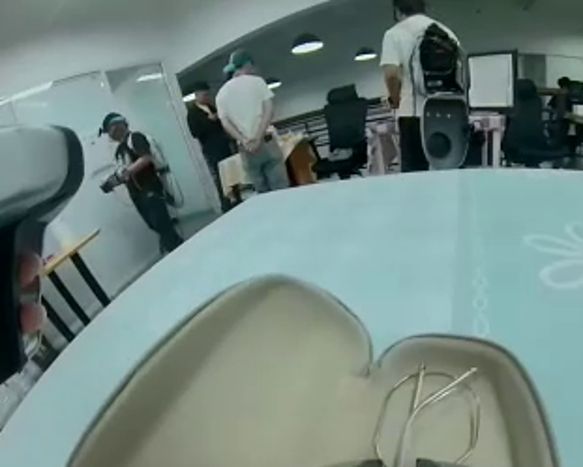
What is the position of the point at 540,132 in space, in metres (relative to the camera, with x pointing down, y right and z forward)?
(-1.063, 1.999, 1.888)

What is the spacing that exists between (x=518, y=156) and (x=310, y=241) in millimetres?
2512

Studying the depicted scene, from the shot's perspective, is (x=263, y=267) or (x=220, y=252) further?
(x=220, y=252)

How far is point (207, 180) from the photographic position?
4.736 meters

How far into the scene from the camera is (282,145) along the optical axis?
289.9cm

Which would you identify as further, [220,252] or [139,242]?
[139,242]

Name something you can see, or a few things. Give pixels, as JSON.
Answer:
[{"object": "glasses", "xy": [424, 387]}]

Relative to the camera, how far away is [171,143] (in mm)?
4318

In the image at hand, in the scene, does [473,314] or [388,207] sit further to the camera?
[388,207]

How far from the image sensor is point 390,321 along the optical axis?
177 millimetres

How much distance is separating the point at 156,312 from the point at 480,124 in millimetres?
2163

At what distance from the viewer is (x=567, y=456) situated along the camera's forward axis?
2.05 inches

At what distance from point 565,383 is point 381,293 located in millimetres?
146

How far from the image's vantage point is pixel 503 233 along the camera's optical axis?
0.765 ft

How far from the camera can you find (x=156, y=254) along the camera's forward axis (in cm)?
405.5

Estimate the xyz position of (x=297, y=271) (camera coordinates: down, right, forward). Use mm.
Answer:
(37, 5, 295)

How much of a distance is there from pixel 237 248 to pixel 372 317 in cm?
27.5

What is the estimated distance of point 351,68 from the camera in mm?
5966
